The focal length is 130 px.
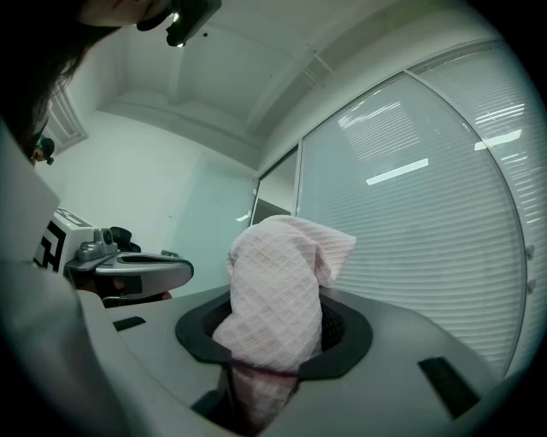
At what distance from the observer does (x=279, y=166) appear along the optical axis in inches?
63.94

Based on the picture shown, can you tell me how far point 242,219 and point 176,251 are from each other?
883 mm

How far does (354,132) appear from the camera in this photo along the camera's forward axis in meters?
0.670

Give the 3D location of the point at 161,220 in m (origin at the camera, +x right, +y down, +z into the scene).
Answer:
(-1.248, 0.033, 1.160)

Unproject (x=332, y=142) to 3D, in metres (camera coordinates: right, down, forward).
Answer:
(0.420, -0.551, 0.827)

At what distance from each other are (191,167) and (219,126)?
111.3cm

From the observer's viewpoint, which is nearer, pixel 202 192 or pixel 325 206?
pixel 325 206

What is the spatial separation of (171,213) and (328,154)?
165.0 centimetres

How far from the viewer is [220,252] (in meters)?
1.459

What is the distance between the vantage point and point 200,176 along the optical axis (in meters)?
1.467

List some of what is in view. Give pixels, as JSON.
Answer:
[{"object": "pink cloth", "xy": [278, 281]}]

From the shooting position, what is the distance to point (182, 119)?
62.18 inches

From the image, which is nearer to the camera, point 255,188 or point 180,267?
point 180,267

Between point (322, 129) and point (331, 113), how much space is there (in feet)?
0.570

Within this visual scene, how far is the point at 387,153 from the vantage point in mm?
467

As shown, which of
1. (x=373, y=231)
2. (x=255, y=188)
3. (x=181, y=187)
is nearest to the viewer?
(x=373, y=231)

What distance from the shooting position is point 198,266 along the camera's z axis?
1291 millimetres

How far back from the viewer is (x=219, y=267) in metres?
1.418
